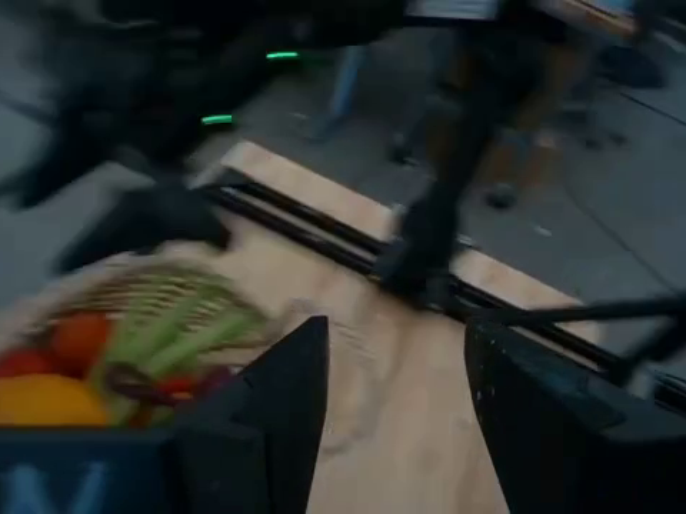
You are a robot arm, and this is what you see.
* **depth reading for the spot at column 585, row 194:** 2722mm
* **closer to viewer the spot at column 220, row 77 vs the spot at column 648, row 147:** the spot at column 220, row 77
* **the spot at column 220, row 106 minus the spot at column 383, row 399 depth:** -337mm
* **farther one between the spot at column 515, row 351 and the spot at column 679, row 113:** the spot at column 679, row 113
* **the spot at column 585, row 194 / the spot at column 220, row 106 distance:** 2891mm
